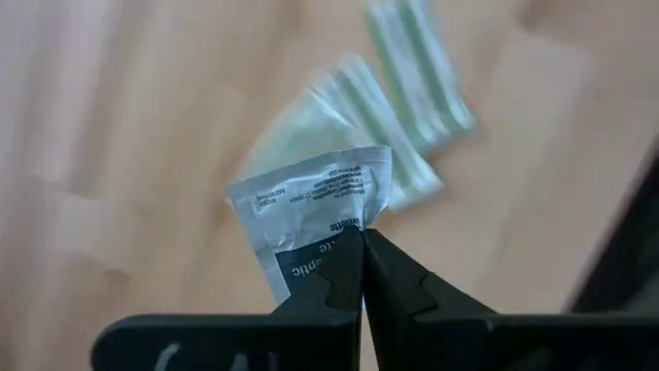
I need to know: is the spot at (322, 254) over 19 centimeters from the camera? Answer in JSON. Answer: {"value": false}
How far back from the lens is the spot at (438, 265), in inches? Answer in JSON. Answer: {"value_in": 8}
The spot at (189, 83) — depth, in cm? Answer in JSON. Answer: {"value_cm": 21}
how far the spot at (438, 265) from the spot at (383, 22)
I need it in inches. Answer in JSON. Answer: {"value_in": 6}
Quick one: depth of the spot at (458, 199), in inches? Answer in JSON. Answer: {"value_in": 8}
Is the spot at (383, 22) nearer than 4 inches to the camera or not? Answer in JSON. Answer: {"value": false}
